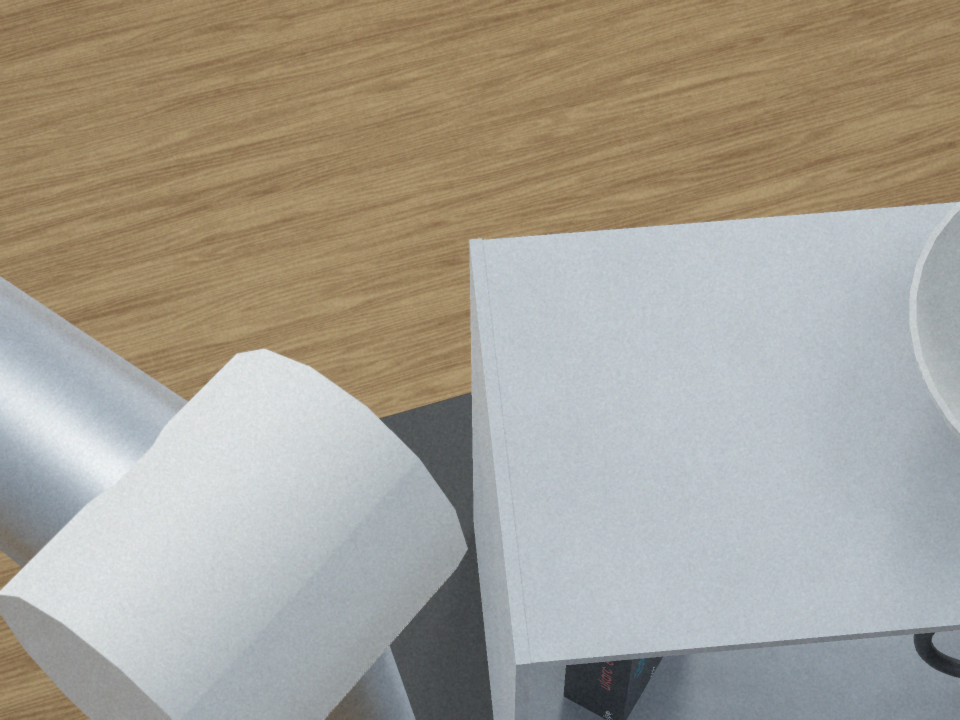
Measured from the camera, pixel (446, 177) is 2.28 m away.
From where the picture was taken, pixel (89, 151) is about 2.30 m away.
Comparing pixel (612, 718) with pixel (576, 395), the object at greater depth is pixel (612, 718).
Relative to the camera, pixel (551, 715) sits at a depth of 1.12 m.
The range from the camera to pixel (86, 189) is 2.28 m.
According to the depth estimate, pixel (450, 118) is 2.33 m from the camera.
